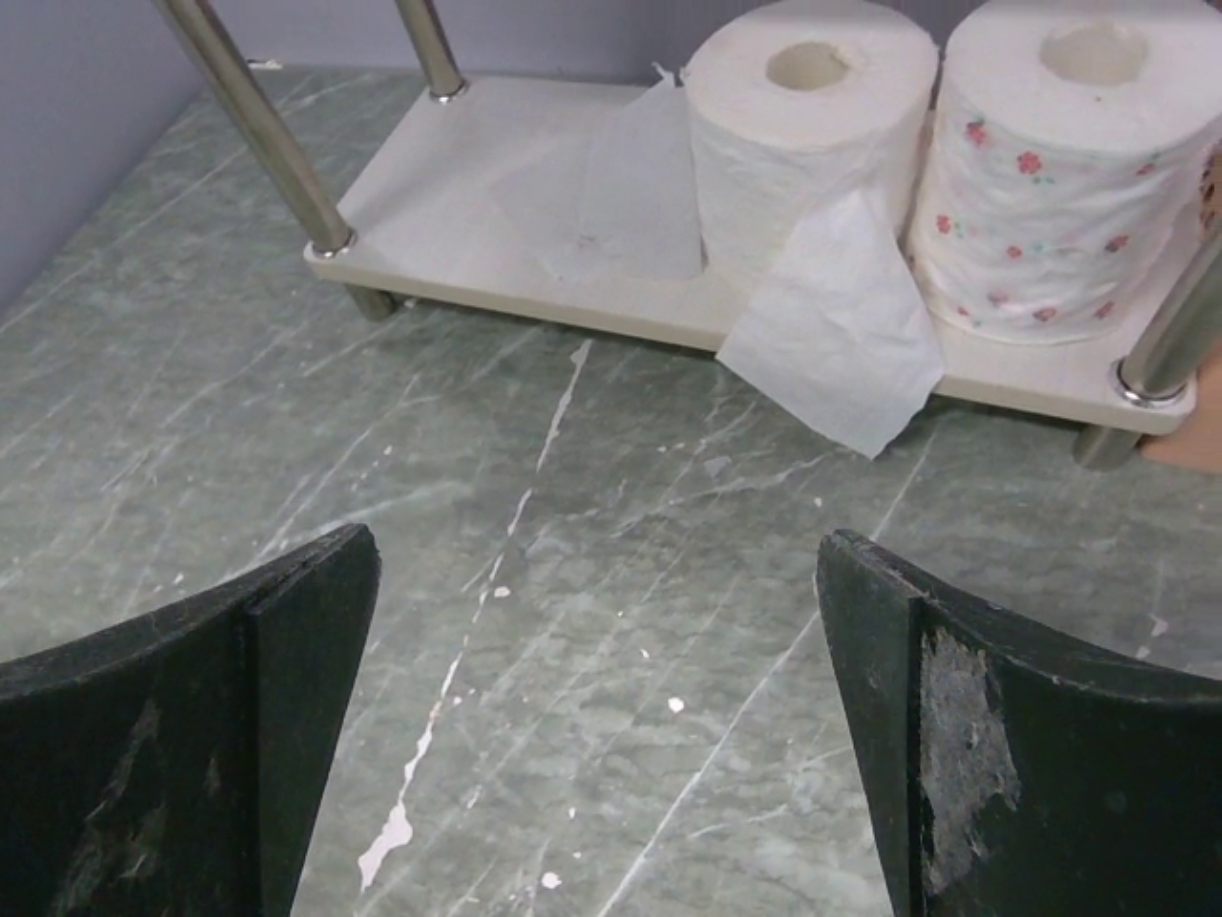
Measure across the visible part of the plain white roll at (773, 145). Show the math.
Real size ≈ 10.0 cm
Opposite edges: (693, 155), (920, 129)
Size in the image = √((920 - 693)² + (155 - 129)²) = 228 px
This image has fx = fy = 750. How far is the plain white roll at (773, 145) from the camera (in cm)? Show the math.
Distance = focal length × real size / size in the image = 750 × 10.0 / 228 = 32.9 cm
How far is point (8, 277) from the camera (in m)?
0.63
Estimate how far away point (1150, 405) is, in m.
0.33
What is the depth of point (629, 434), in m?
0.45
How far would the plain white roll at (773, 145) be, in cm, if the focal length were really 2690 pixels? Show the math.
Distance = focal length × real size / size in the image = 2690 × 10.0 / 228 = 118.0 cm
